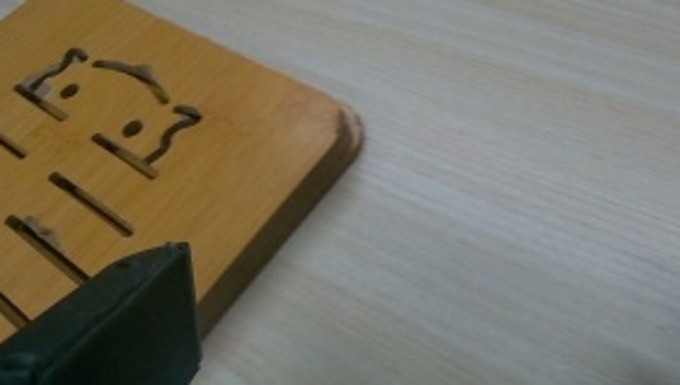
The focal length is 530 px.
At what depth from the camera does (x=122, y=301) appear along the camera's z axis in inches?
2.64

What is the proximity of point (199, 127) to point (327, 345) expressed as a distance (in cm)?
6.6

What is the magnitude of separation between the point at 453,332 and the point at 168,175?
0.260 ft

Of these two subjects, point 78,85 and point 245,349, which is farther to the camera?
point 78,85

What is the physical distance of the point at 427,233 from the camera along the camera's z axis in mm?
128

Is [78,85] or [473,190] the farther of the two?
[78,85]

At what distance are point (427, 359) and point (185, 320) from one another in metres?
0.06

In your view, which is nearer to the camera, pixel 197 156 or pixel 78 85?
pixel 197 156

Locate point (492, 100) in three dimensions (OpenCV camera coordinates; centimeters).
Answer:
(4.3, -2.6, 14.6)

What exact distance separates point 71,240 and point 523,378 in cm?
11.0

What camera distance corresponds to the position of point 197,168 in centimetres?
13.6

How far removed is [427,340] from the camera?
0.11 metres

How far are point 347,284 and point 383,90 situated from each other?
6.2 centimetres

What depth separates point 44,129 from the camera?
15.8 centimetres

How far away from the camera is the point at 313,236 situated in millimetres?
135

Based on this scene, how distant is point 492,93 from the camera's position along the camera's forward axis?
0.15 m

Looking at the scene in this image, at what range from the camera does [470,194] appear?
131mm

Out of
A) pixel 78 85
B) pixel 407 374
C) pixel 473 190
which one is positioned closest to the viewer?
pixel 407 374

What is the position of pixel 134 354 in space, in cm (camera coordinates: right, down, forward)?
(-2.6, 2.1, 6.9)

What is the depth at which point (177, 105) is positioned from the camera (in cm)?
15.0

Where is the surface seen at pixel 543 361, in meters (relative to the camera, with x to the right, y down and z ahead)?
(0.043, 0.036, 0.105)

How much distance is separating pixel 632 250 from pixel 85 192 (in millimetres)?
134

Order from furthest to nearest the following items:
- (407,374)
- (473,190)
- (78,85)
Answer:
(78,85)
(473,190)
(407,374)
